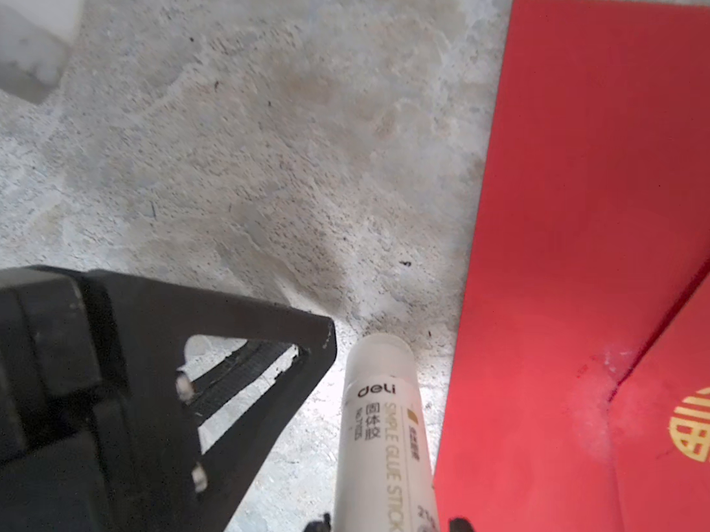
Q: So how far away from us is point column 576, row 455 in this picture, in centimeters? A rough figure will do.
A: 14 cm.
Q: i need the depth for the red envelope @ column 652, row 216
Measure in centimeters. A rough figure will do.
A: 13 cm.
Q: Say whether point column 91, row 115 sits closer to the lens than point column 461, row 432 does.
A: No.
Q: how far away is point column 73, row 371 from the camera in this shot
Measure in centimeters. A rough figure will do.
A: 8 cm.
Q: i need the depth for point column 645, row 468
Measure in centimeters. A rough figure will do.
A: 14 cm.
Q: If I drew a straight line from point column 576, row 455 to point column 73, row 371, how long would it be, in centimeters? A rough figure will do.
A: 15 cm.
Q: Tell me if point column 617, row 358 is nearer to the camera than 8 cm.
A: No.
